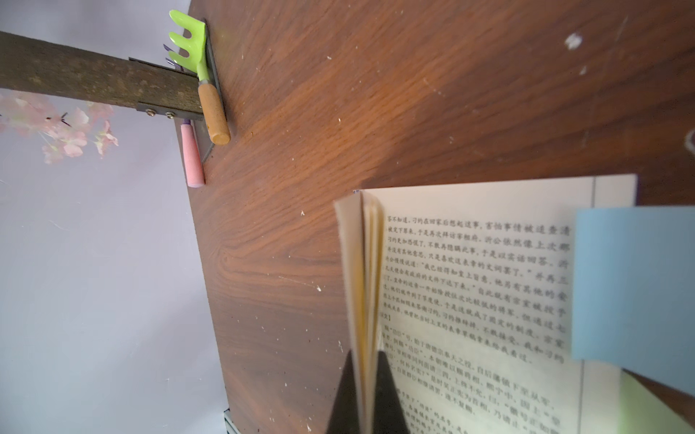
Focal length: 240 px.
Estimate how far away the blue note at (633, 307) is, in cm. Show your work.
True span ≈ 5.2 cm
Opposite edges: (633, 207), (633, 370)
Span in pixels = 370 − 207 = 163 px
Depth = focal length × true span ÷ span in pixels = 240 × 5.2 ÷ 163 = 7.7 cm
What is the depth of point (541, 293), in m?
0.10
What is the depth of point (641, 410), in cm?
8.2
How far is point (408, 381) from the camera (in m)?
0.15
